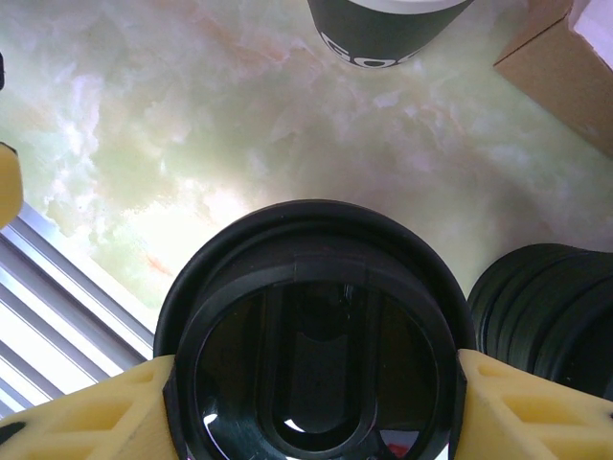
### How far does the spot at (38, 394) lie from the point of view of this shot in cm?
23.4 cm

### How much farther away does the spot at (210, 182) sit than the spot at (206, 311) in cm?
12.9 cm

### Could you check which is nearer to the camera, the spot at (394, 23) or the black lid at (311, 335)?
The black lid at (311, 335)

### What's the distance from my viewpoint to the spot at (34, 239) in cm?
22.2 cm

